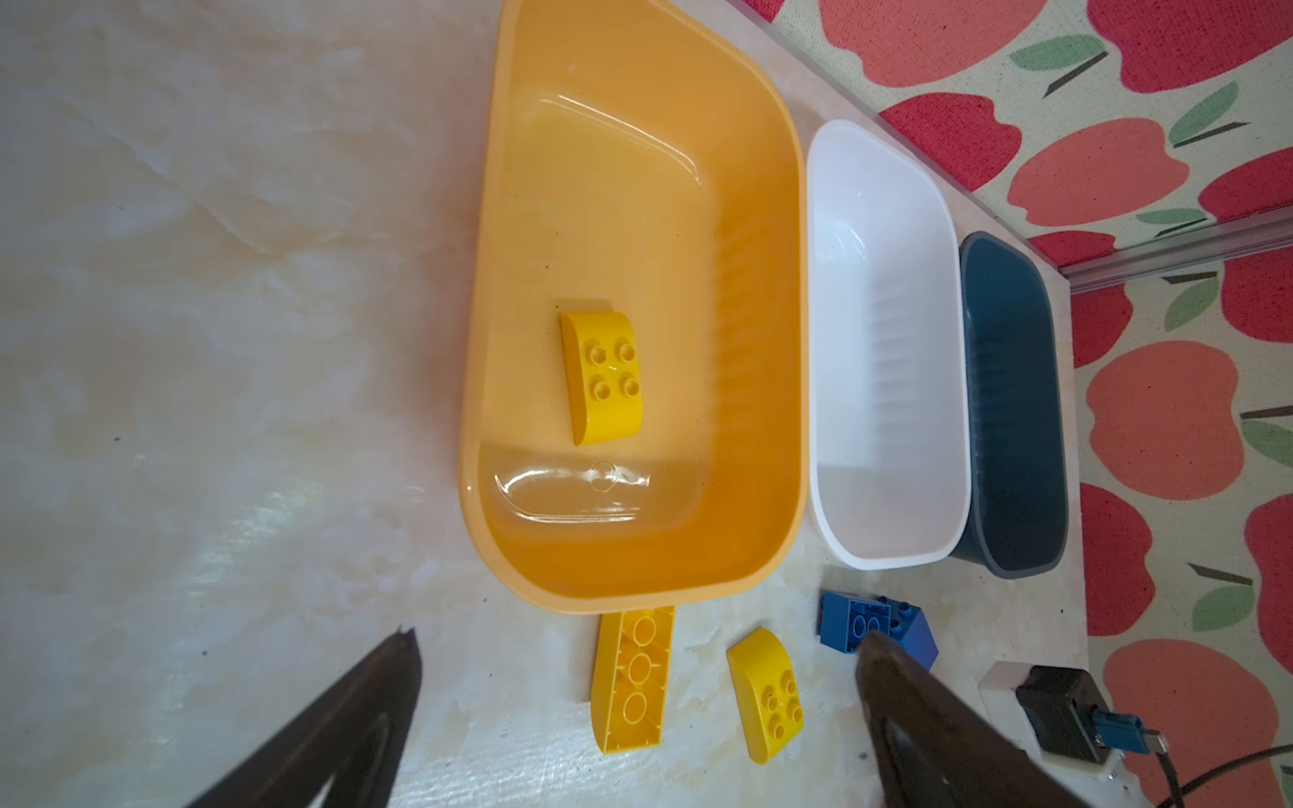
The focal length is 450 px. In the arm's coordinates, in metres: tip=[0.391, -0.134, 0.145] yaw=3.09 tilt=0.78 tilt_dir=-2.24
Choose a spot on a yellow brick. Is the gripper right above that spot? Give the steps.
Yellow brick: pixel (599, 343)
Going straight down, the gripper lands at: (533, 585)
Gap right in the picture ≈ 0.043 m
Gap up in the picture ≈ 0.092 m
Picture right, in the arm's axes = (cos(yaw), sin(yaw)) = (cos(3.09), sin(3.09)) = (-0.999, 0.052)
Picture up, in the arm's axes = (-sin(yaw), cos(yaw)) = (-0.052, -0.999)
Move = gap right · picture right + gap up · picture up = 0.043 · (-0.999, 0.052) + 0.092 · (-0.052, -0.999) = (-0.048, -0.090) m
New position = tip + move = (0.391, -0.134) + (-0.048, -0.090) = (0.343, -0.224) m
Distance to move = √((-0.048)² + (-0.090)²) = 0.102 m
Lined up (within 0.02 m)? 0.102 ≥ 0.02, so no
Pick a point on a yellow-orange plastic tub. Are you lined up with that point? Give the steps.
Yellow-orange plastic tub: pixel (644, 203)
Going straight down, the gripper lands at: (533, 585)
Gap right in the picture ≈ 0.079 m
Gap up in the picture ≈ 0.179 m
Picture right, in the arm's axes = (cos(yaw), sin(yaw)) = (cos(3.09), sin(3.09)) = (-0.999, 0.052)
Picture up, in the arm's axes = (-sin(yaw), cos(yaw)) = (-0.052, -0.999)
Move = gap right · picture right + gap up · picture up = 0.079 · (-0.999, 0.052) + 0.179 · (-0.052, -0.999) = (-0.088, -0.175) m
New position = tip + move = (0.391, -0.134) + (-0.088, -0.175) = (0.303, -0.309) m
Distance to move = √((-0.088)² + (-0.175)²) = 0.196 m
Lined up (within 0.02 m)? 0.196 ≥ 0.02, so no
